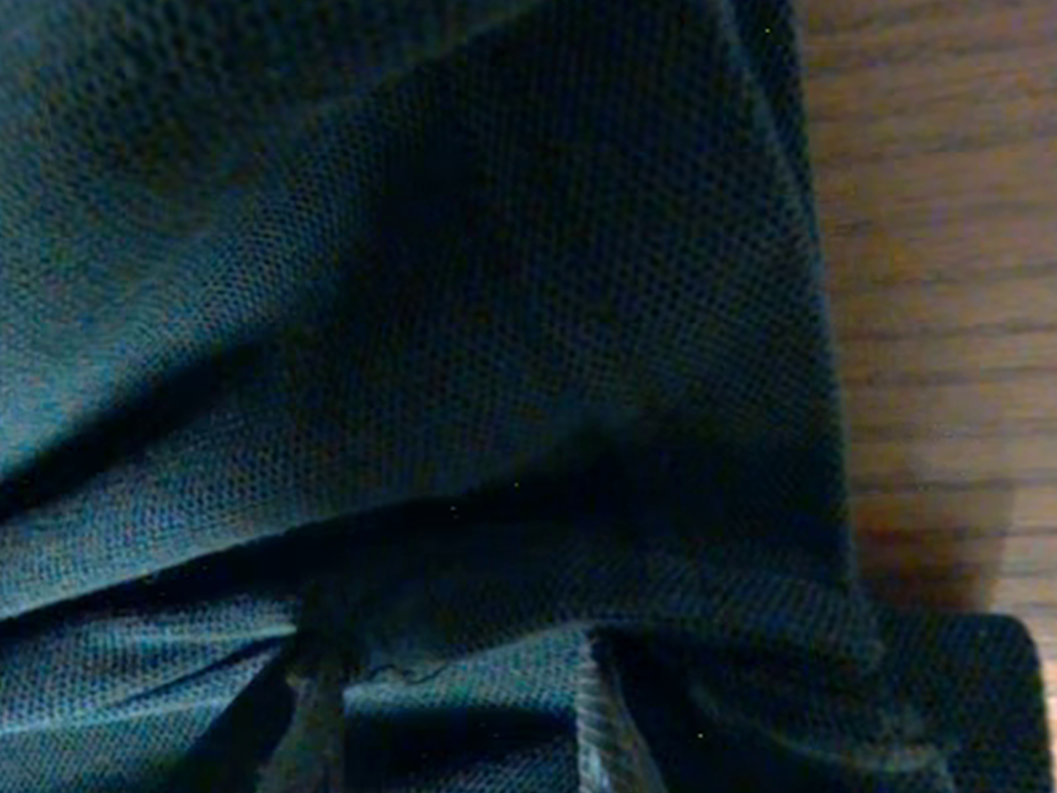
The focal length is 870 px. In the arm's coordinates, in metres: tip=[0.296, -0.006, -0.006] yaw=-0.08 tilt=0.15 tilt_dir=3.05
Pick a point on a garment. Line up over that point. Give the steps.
Garment: at (233, 492)
Spot straight below the gripper: (457, 688)
Error right in the picture ≈ -0.022 m
Error up in the picture ≈ 0.024 m
Picture right, in the arm's axes = (cos(yaw), sin(yaw)) = (cos(-0.08), sin(-0.08)) = (0.997, -0.080)
Picture up, in the arm's axes = (-sin(yaw), cos(yaw)) = (0.080, 0.997)
Move = error right * picture right + error up * picture up = -0.022 * (0.997, -0.080) + 0.024 * (0.080, 0.997) = (-0.020, 0.026) m
New position = tip + move = (0.296, -0.006) + (-0.020, 0.026) = (0.276, 0.020) m
Distance to move = sqrt((-0.020)^2 + 0.026^2) = 0.033 m
Lined up to begin with (within 0.02 m)? 0.033 >= 0.02, so no
